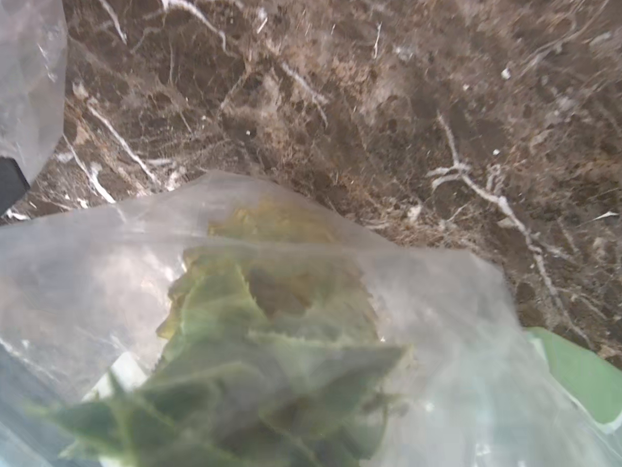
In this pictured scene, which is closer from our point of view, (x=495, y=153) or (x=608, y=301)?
(x=495, y=153)

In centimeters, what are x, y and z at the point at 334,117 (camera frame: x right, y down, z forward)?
(1.7, -9.0, 30.2)

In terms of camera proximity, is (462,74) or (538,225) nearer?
(462,74)

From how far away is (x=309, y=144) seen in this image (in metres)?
0.303

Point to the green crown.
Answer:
[245, 386]

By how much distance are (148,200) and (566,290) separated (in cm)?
36.5

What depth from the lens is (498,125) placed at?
0.315 m

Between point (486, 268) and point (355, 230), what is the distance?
0.373 feet

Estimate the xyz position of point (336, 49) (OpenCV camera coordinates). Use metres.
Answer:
(0.018, -0.140, 0.296)

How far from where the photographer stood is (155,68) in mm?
284

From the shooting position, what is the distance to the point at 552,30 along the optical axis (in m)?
0.310

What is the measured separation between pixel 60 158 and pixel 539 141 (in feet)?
1.333

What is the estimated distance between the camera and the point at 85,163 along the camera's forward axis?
28.7 cm

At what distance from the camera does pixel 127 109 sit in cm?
28.6

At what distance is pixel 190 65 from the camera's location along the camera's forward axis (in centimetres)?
28.7

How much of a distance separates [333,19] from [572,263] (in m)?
0.275

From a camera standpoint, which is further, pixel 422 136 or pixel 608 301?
pixel 608 301

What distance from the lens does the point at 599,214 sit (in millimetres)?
331
